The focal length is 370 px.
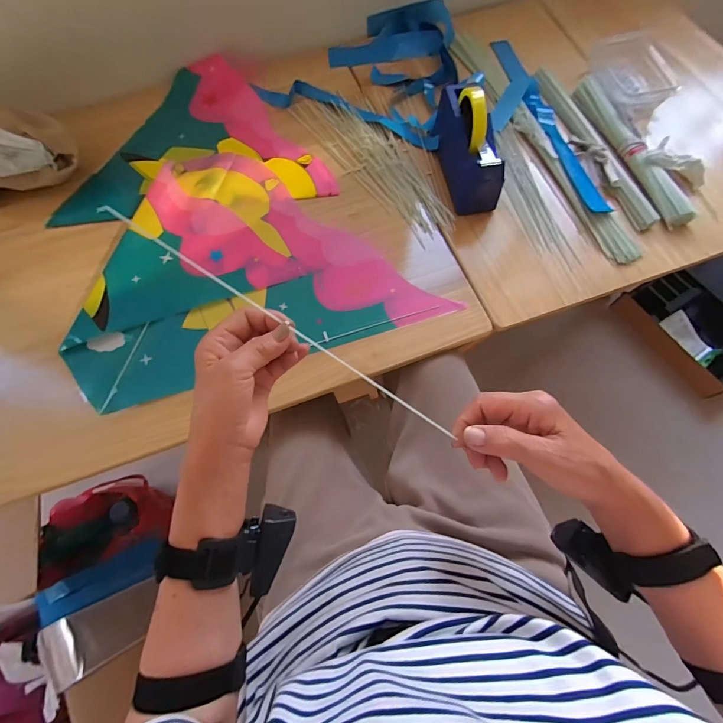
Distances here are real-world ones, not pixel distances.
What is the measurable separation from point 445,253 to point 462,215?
84 mm

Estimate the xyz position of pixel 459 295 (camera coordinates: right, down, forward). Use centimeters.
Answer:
(15.8, -10.6, 59.8)

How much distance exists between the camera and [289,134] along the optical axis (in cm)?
74.1

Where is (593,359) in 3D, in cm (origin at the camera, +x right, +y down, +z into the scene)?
(73.9, -0.7, 118.1)

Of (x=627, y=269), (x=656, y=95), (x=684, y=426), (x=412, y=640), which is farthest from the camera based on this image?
(x=684, y=426)

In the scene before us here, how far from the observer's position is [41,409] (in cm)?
64.4

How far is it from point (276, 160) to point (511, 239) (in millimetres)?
456

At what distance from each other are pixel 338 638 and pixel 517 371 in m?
1.162

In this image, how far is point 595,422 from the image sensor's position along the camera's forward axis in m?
1.212

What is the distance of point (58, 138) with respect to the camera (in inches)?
25.33

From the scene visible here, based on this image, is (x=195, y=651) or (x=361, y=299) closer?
(x=195, y=651)

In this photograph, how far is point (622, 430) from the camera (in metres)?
1.166

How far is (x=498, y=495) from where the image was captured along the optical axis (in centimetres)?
43.5

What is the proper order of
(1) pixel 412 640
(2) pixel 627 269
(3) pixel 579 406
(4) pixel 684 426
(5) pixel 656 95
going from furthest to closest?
1. (3) pixel 579 406
2. (4) pixel 684 426
3. (5) pixel 656 95
4. (2) pixel 627 269
5. (1) pixel 412 640

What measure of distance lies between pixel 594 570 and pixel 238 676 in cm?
30.5

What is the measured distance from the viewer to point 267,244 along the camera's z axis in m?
0.634

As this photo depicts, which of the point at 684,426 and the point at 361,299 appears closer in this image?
the point at 361,299

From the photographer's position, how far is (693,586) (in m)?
0.276

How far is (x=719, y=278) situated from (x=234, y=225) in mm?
1579

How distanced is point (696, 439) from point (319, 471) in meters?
1.129

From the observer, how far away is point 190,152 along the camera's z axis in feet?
2.338

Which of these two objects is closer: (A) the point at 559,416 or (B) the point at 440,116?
(A) the point at 559,416

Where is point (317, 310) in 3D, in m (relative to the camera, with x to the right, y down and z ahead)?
(-0.070, -0.081, 0.588)
